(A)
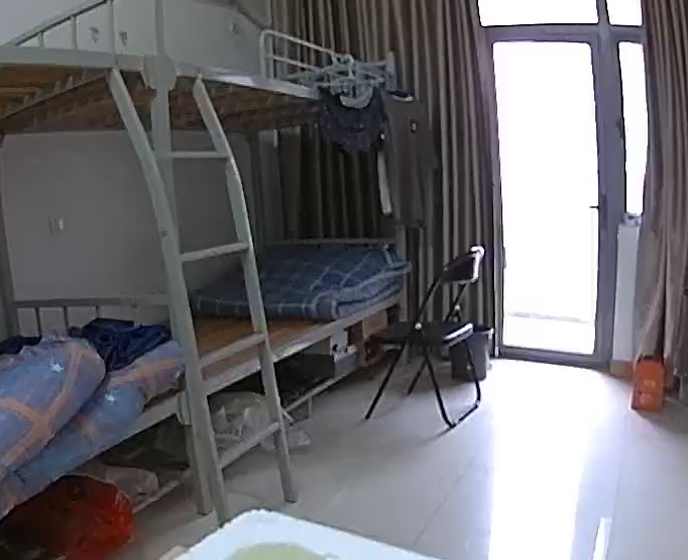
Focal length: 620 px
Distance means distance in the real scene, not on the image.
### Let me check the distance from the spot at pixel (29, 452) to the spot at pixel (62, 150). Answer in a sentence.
The segment joining the spot at pixel (29, 452) and the spot at pixel (62, 150) has a length of 1.83m.

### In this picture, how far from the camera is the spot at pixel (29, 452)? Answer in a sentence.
In this image, the depth of the spot at pixel (29, 452) is roughly 1.17m.

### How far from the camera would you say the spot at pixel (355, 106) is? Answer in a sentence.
The distance between the lens and the spot at pixel (355, 106) is 2.73m.

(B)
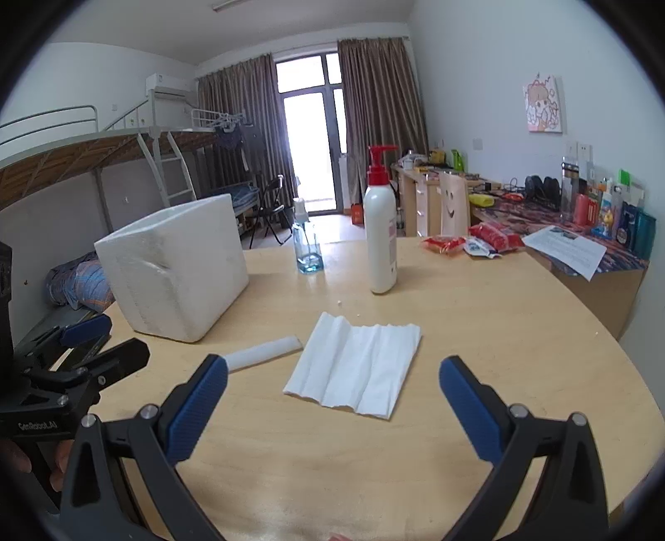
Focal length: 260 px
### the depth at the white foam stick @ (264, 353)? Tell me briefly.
The white foam stick @ (264, 353) is at a depth of 0.26m.

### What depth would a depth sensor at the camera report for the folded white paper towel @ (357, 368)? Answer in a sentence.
The z-distance from the camera to the folded white paper towel @ (357, 368) is 0.23m.

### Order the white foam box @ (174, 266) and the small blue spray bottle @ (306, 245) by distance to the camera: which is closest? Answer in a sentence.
Out of the white foam box @ (174, 266) and the small blue spray bottle @ (306, 245), closest to the camera is the white foam box.

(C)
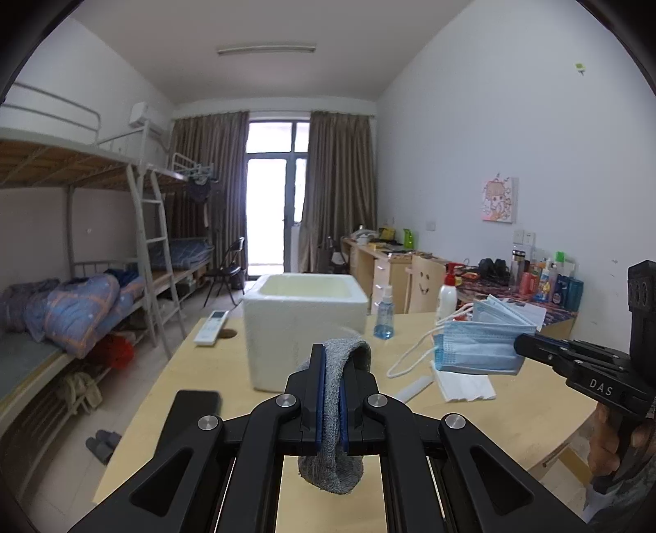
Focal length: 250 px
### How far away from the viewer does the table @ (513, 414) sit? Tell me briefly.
Looking through the camera, the table @ (513, 414) is about 0.29m away.

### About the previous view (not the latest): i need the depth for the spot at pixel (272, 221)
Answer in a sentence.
The distance from the camera to the spot at pixel (272, 221) comes out to 3.26m.

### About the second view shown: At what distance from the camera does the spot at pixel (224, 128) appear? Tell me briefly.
The depth of the spot at pixel (224, 128) is 2.32m.

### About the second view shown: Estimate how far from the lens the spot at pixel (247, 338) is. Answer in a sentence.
The estimated depth of the spot at pixel (247, 338) from the camera is 0.30m.

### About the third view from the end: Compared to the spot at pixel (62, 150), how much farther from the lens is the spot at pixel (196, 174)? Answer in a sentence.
Depth-wise, the spot at pixel (196, 174) exceeds the spot at pixel (62, 150) by 0.82m.

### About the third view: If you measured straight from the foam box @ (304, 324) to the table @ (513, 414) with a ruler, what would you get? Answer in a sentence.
The distance from the foam box @ (304, 324) to the table @ (513, 414) is 0.38m.

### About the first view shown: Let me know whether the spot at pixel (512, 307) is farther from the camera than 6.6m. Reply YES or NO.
NO

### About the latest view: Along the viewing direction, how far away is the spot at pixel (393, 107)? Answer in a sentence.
From where the picture was taken, the spot at pixel (393, 107) is about 2.76m away.

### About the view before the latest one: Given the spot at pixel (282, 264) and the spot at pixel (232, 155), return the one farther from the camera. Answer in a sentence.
From the camera's viewpoint, the farther of the spot at pixel (282, 264) and the spot at pixel (232, 155) is the spot at pixel (232, 155).

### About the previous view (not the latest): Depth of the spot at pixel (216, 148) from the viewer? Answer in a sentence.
In camera coordinates, the spot at pixel (216, 148) has a depth of 3.27m.

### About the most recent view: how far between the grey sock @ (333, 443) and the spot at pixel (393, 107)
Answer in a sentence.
The Euclidean distance from the grey sock @ (333, 443) to the spot at pixel (393, 107) measures 3.77m.

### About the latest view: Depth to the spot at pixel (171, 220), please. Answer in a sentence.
From the lens, the spot at pixel (171, 220) is about 3.31m away.

